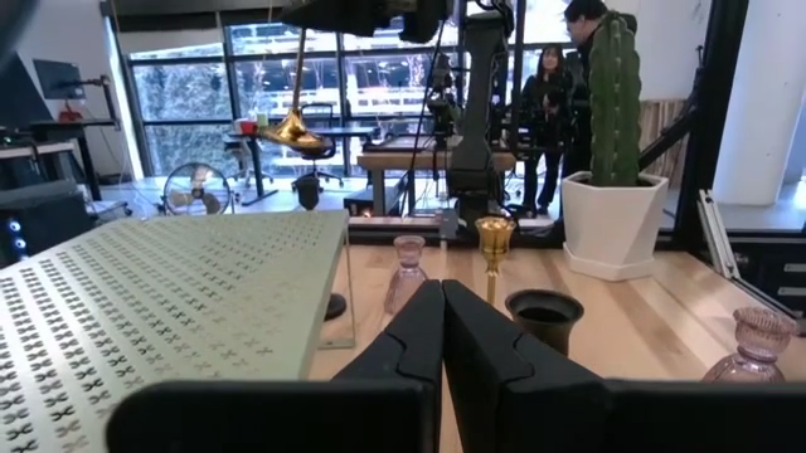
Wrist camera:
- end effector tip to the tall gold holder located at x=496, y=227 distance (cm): 24.6
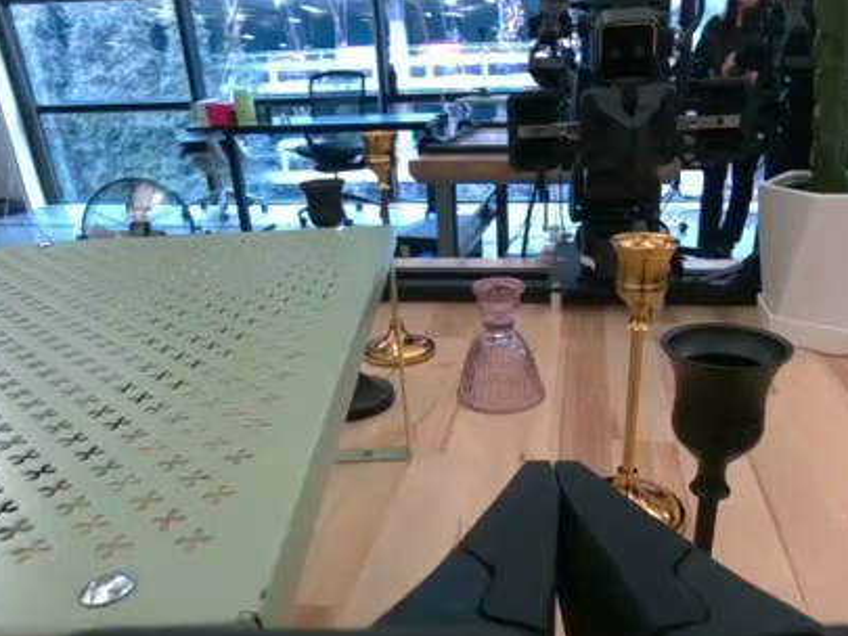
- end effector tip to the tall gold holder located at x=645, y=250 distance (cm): 24.6
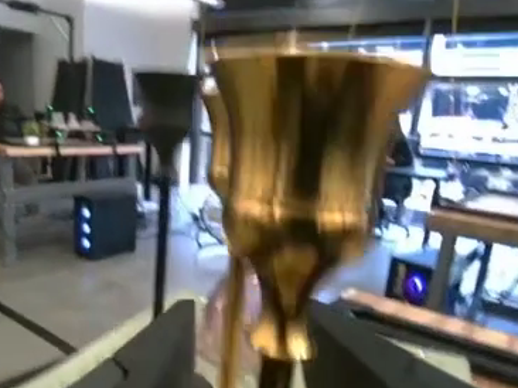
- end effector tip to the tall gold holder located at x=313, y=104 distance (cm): 6.6
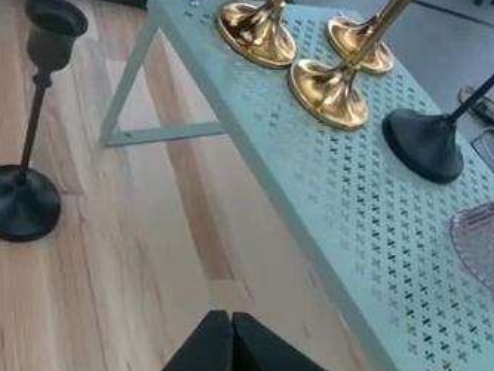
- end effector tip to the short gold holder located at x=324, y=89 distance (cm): 27.2
